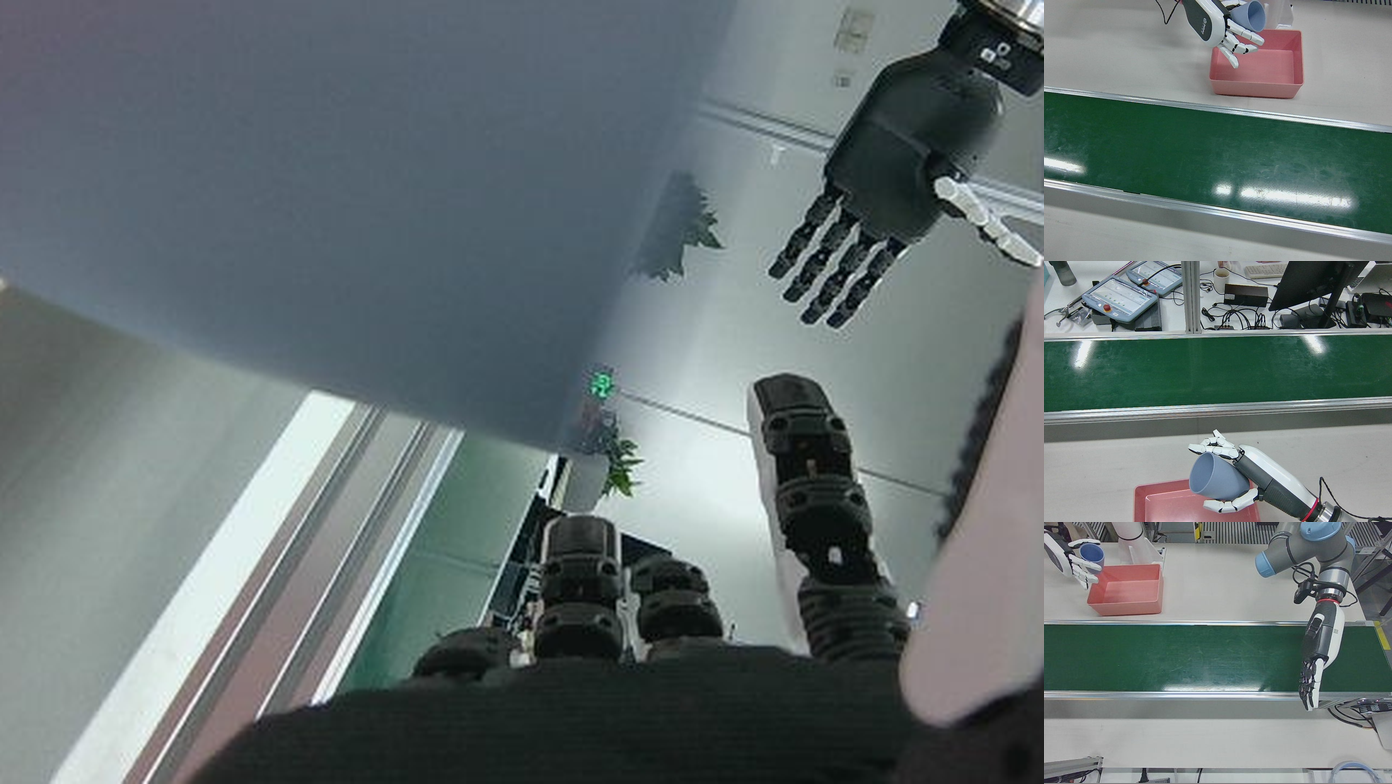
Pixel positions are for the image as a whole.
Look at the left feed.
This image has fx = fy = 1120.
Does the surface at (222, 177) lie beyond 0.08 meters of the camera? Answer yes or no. Yes.
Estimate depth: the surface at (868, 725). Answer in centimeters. Depth: 8.7 centimeters.
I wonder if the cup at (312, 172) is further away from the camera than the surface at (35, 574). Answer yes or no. No.
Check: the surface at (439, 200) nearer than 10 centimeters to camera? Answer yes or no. No.
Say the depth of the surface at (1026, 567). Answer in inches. It's roughly 3.0 inches from the lens.
